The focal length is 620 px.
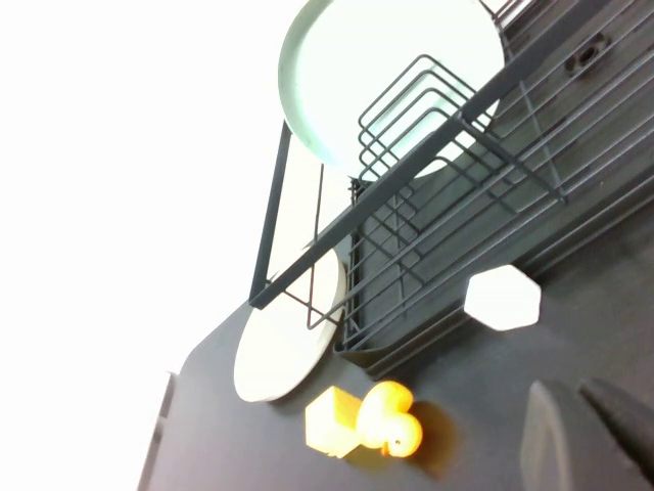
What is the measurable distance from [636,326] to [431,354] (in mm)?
161

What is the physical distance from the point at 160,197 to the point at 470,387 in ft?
1.624

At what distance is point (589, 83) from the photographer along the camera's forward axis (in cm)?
49.3

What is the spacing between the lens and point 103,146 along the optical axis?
733 millimetres

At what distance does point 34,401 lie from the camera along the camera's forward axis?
1010 mm

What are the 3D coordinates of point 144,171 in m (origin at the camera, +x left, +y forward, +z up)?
(0.220, 0.757, 0.108)

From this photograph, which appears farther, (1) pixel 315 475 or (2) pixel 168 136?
(2) pixel 168 136

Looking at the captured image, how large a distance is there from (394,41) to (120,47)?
0.980 ft

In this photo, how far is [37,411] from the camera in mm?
1009

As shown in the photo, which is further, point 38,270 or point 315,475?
point 38,270

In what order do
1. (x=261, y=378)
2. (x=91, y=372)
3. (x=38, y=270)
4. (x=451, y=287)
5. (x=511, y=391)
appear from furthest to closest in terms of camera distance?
(x=91, y=372) > (x=38, y=270) > (x=261, y=378) > (x=451, y=287) > (x=511, y=391)

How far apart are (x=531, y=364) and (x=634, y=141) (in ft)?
0.540

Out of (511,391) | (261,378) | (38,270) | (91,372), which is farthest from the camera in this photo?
(91,372)

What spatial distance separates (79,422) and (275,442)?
553 mm

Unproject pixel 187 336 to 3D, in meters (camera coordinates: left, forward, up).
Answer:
(0.210, 0.946, -0.116)

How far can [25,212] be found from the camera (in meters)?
0.792

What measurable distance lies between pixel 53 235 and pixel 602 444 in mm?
833

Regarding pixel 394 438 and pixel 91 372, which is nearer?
pixel 394 438

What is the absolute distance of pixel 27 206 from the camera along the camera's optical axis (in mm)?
785

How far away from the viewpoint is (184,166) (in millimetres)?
755

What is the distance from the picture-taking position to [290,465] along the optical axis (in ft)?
1.810

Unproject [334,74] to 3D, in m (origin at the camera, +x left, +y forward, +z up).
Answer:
(-0.009, 0.564, 0.169)

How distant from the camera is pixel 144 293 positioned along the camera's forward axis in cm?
89.4
